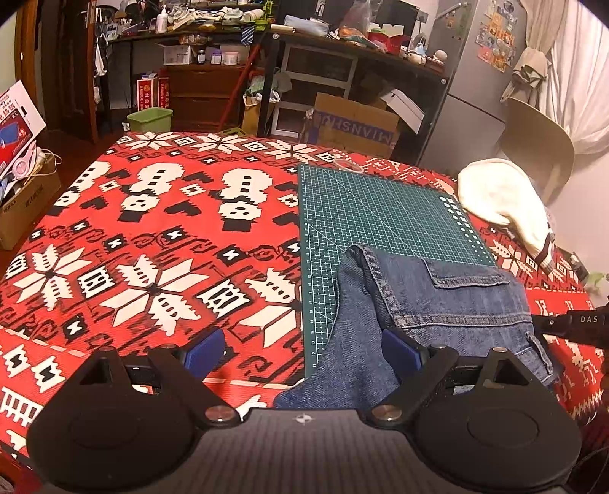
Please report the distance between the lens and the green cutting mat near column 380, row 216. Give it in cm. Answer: 37.4 cm.
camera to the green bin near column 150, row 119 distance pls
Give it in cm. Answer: 119.1 cm.
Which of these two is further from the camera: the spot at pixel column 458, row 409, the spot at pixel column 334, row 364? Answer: The spot at pixel column 334, row 364.
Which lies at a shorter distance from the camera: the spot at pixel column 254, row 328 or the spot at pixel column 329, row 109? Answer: The spot at pixel column 254, row 328.
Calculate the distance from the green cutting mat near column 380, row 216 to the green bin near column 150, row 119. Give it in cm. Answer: 141.6 cm.
